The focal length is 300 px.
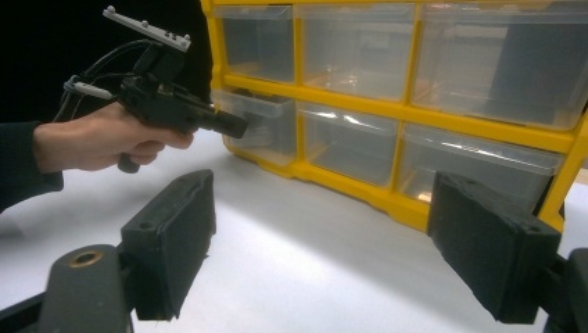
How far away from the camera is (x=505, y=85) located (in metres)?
0.222

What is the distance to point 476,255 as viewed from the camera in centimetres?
8.0

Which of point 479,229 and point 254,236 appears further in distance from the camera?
point 254,236

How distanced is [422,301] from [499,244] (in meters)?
0.188

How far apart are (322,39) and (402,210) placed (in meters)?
0.190

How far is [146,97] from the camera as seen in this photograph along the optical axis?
0.288m

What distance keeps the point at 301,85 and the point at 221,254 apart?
19.6 cm

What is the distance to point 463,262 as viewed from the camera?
8.5 centimetres

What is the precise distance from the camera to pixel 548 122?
0.214 meters

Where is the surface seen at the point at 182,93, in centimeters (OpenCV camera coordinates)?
(-12.8, -8.4, 34.7)

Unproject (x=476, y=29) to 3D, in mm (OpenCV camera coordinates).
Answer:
(135, -101, 220)

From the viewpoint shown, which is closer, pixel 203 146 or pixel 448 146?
pixel 448 146

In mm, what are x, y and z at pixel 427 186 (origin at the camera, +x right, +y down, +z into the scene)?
(131, 20, 293)

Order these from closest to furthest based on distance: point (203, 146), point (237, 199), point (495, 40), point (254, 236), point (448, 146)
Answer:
point (495, 40)
point (448, 146)
point (254, 236)
point (237, 199)
point (203, 146)

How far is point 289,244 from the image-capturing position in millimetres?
290

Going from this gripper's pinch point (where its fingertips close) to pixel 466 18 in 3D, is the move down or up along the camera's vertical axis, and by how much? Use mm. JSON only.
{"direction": "up", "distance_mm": 113}

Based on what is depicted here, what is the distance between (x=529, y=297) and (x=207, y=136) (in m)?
0.496

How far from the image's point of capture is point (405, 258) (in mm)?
271

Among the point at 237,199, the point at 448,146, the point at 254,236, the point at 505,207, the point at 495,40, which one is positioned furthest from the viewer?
the point at 237,199

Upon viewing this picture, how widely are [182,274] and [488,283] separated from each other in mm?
76

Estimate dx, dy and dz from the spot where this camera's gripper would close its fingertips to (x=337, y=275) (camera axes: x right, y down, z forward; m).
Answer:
(0.029, 0.086, 0.144)

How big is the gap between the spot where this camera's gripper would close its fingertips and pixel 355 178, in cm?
23.9

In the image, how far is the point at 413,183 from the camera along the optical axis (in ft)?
0.983

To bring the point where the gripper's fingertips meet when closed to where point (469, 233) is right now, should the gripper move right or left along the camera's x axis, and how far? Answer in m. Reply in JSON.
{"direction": "right", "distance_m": 0.040}

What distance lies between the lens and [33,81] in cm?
50.4

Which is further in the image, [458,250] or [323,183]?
[323,183]
